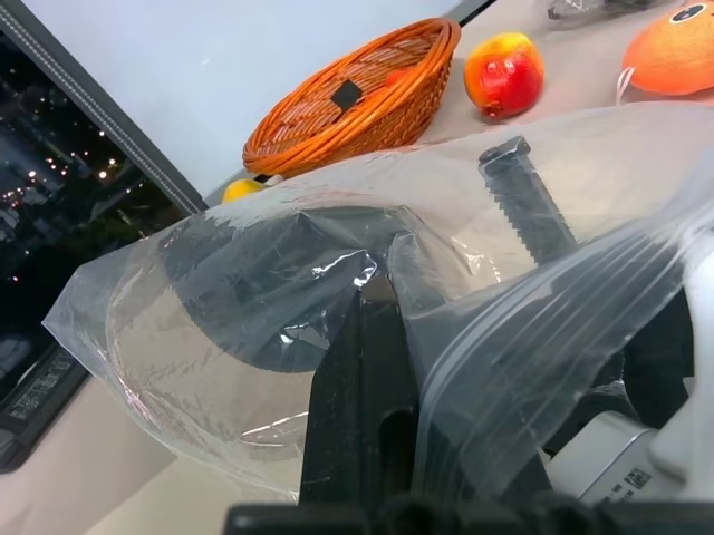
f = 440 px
Comparing how far the surface at (x=325, y=231) and the surface at (x=601, y=157) are from the camera, the farther is the surface at (x=601, y=157).
Looking through the camera, the surface at (x=649, y=143) is about 18.0 centimetres away.
The camera is separated from the surface at (x=340, y=144) by 38.9 centimetres.
